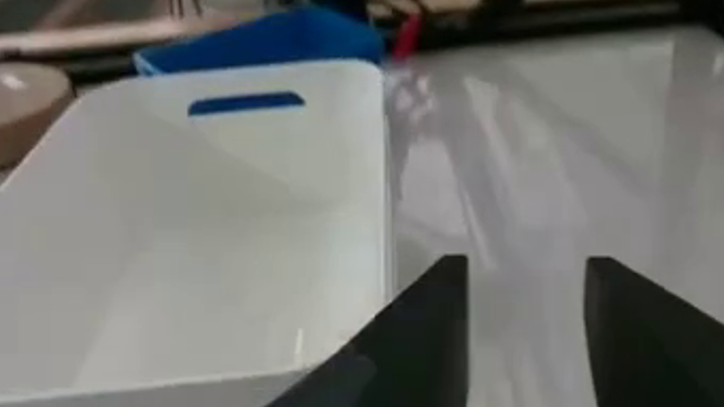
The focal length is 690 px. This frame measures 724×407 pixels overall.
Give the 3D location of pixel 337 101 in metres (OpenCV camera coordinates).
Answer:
(-0.012, -0.056, 0.380)

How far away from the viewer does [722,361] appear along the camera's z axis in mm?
67

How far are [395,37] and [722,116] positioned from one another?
0.996 ft

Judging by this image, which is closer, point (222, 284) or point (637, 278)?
point (637, 278)

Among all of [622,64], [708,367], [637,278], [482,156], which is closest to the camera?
[708,367]

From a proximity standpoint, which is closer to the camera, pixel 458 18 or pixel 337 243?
pixel 337 243

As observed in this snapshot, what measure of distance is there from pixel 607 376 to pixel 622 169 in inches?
15.22

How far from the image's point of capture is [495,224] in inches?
16.38

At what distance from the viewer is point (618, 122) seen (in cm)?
49.7

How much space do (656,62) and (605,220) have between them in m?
0.242

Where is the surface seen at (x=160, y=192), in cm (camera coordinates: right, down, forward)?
(-10.9, -0.7, 40.1)

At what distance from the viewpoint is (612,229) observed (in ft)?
1.302

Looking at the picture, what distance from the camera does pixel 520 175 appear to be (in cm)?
45.6

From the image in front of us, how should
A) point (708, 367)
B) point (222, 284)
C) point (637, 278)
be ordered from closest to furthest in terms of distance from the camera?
1. point (708, 367)
2. point (637, 278)
3. point (222, 284)

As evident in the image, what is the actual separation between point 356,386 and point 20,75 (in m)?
0.628

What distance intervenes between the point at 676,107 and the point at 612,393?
1.570 feet

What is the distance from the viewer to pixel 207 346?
36.1 centimetres

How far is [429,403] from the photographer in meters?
0.065

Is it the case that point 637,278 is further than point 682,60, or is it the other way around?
point 682,60

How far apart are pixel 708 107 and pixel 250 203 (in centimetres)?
34.9

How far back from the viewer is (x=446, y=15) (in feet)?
2.153

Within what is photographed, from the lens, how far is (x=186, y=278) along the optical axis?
403 mm

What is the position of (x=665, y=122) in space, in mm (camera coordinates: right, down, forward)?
(228, -60, 489)
